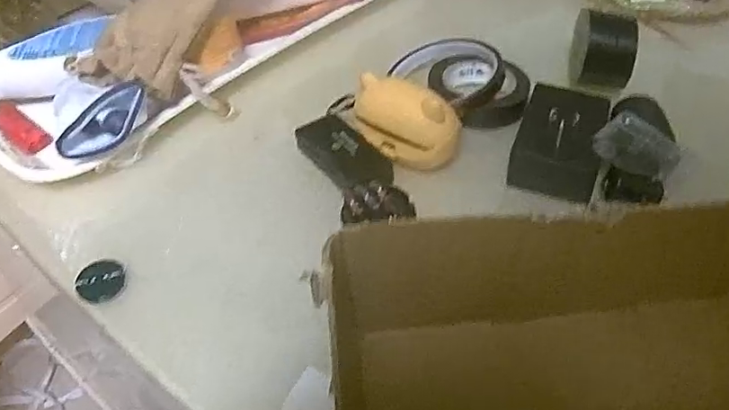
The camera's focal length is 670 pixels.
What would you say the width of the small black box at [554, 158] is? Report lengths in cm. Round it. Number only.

5

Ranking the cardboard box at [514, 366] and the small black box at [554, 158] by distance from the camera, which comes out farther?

small black box

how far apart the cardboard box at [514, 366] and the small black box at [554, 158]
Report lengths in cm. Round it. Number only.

14

